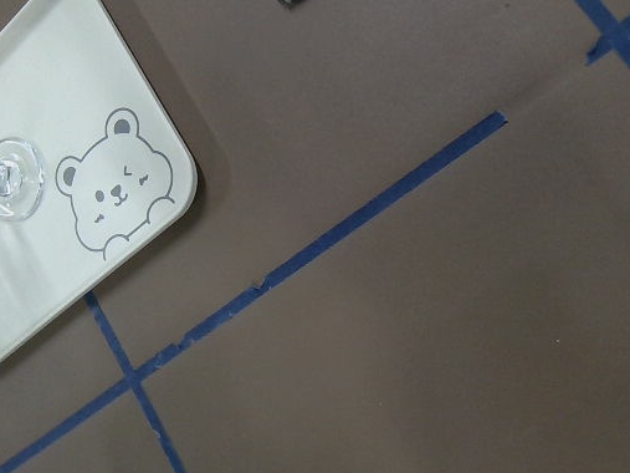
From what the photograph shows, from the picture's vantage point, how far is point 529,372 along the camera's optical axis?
1.096ft

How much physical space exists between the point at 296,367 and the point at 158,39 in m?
0.259

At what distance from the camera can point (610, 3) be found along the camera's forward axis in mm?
313

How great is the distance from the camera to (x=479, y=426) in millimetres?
346

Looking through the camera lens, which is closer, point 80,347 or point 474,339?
point 474,339

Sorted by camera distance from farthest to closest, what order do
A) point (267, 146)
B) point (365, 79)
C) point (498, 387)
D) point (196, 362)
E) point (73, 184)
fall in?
point (73, 184)
point (196, 362)
point (267, 146)
point (365, 79)
point (498, 387)

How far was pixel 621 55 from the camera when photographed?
12.27 inches

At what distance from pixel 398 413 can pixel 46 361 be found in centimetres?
29.0

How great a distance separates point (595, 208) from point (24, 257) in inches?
16.82

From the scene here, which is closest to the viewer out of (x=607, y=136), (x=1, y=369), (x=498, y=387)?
(x=607, y=136)

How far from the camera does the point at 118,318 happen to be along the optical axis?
1.450 feet

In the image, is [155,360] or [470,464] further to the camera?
[155,360]

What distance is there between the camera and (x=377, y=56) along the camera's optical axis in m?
0.362

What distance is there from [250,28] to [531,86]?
7.52 inches

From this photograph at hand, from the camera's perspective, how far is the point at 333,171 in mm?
375

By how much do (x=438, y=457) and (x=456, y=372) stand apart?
0.054 m

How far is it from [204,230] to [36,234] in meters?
0.159

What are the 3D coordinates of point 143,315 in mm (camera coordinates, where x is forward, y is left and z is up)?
(433, 129, -59)

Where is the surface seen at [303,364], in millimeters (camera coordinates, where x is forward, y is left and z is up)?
(386, 7, -85)

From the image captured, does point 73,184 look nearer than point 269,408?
No

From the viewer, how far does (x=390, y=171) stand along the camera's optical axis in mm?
361

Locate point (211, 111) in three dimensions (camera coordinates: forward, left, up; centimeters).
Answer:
(40.8, 7.4, 8.9)

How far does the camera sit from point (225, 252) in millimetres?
406
